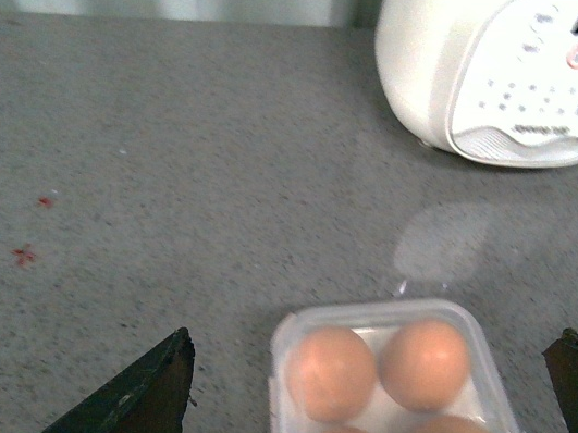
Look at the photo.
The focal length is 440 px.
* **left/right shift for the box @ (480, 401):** right: 5.6 centimetres
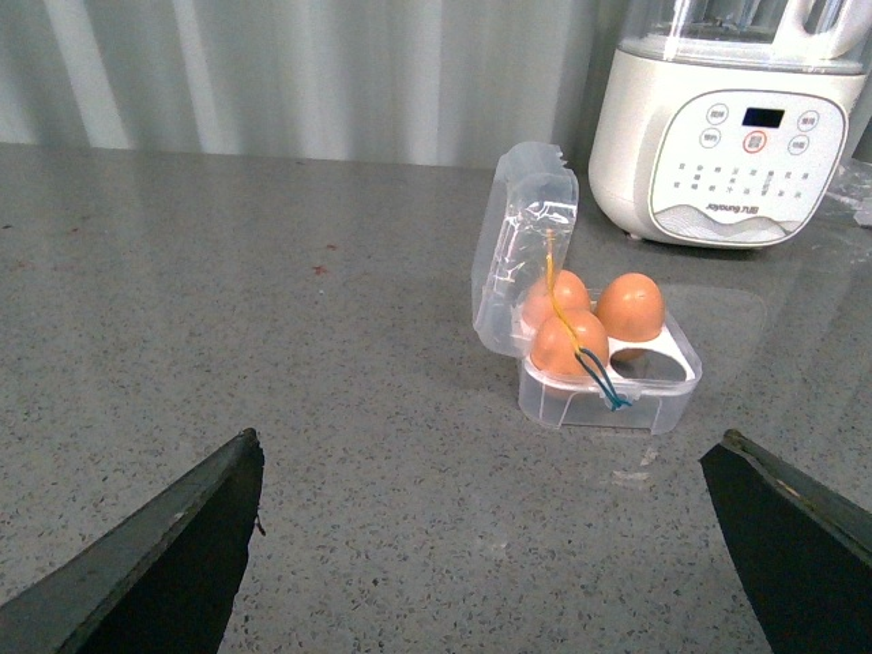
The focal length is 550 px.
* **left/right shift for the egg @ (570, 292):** right: 7.2 centimetres
